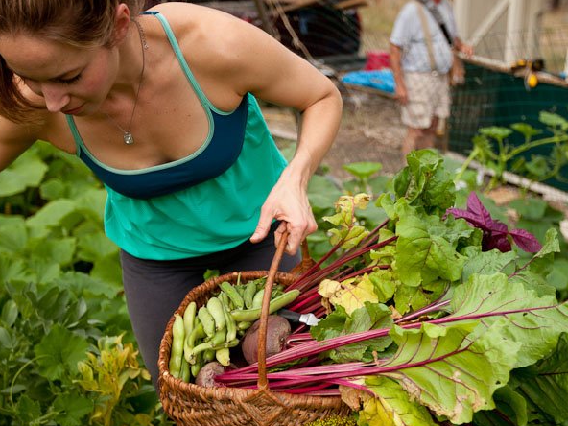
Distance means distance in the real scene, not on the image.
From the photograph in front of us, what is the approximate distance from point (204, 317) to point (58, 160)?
369cm

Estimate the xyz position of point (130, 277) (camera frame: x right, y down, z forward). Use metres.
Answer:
(-0.42, 0.18, 2.16)

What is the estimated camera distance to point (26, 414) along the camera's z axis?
191cm

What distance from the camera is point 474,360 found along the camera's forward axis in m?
1.18

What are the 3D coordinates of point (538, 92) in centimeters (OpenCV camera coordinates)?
(217, -103, 657)

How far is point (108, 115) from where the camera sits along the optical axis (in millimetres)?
1871

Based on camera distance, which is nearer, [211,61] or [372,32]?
[211,61]

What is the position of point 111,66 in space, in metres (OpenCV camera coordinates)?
(-0.35, -0.30, 1.64)

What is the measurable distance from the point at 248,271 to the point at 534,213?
89.7 inches

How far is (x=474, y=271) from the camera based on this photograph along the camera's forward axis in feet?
4.98

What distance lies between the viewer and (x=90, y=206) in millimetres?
3976

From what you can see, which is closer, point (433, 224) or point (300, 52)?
point (433, 224)

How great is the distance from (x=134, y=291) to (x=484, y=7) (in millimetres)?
6519

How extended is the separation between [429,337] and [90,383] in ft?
3.50

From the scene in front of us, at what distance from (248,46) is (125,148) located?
0.39 meters

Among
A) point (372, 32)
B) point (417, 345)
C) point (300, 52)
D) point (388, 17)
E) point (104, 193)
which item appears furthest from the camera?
point (388, 17)

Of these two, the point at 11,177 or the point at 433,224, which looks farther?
the point at 11,177

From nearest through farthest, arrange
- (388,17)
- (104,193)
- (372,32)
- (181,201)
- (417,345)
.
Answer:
(417,345)
(181,201)
(104,193)
(372,32)
(388,17)

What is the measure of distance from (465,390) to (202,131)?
100cm

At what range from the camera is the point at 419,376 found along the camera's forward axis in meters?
1.24

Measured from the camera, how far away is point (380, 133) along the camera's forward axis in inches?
333

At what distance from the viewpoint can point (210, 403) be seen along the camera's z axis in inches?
53.5

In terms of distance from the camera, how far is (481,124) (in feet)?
23.3
